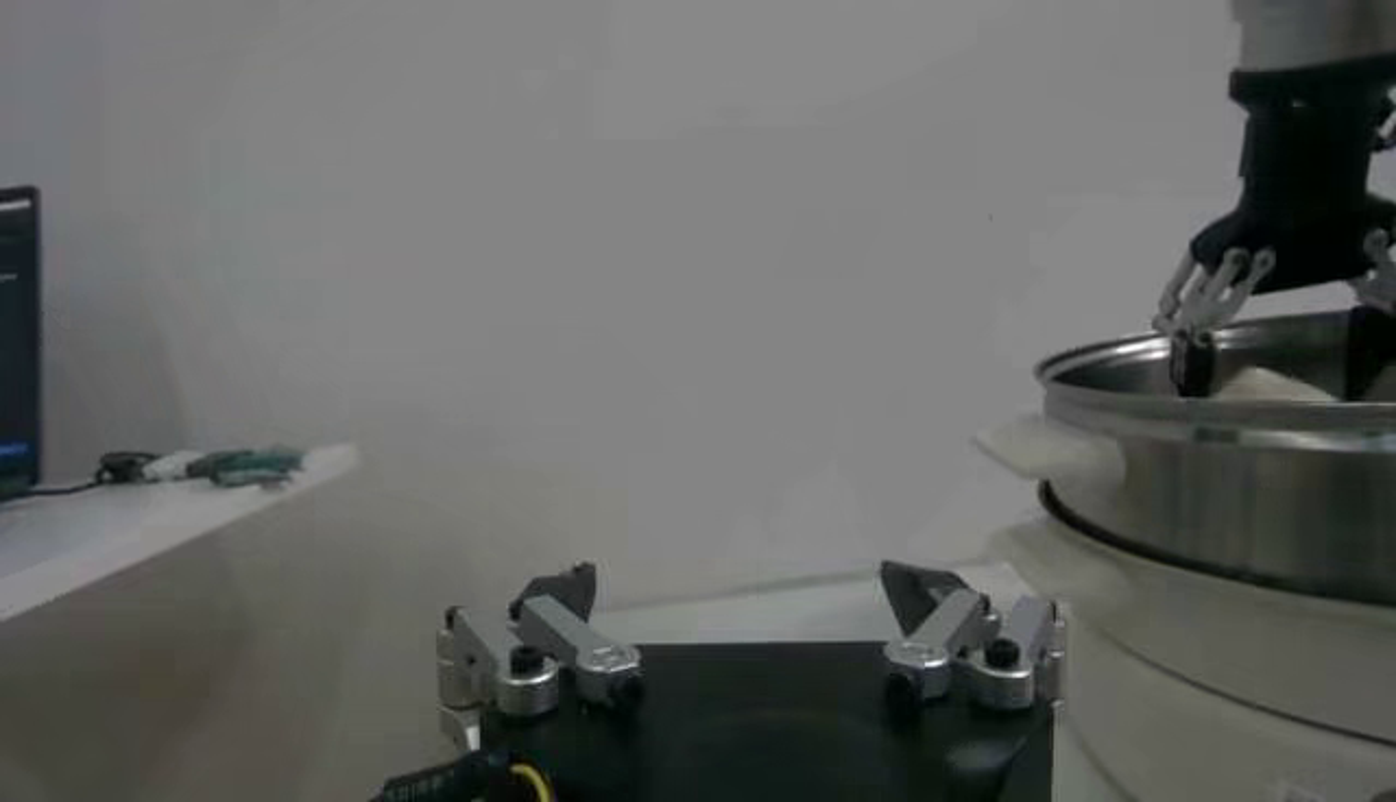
For this image, determine the depth of the white handle at x=1043, y=450.
Answer: About 33.7cm
So how long's the white handle at x=1043, y=450?
Answer: About 7.1cm
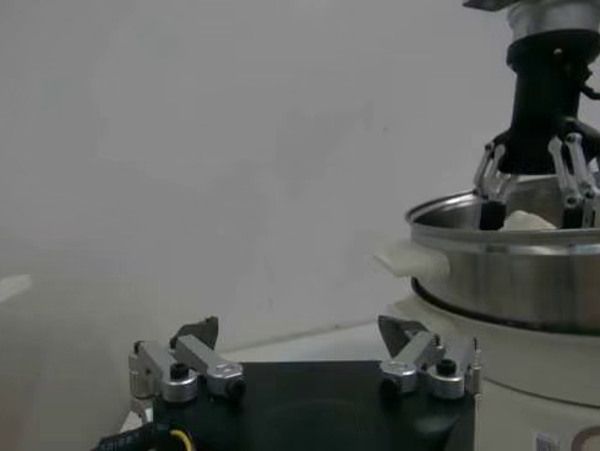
For this image, determine the depth of the white handle at x=410, y=260.
Answer: About 35.0cm
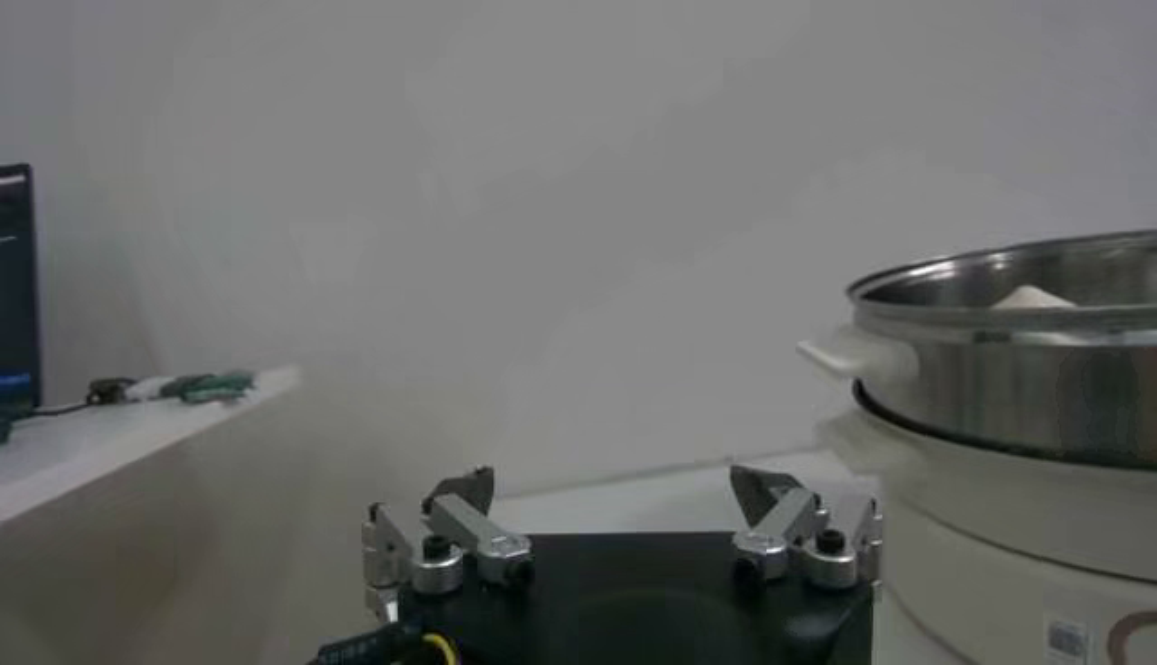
For this image, determine the depth of the white handle at x=854, y=355.
Answer: About 34.4cm
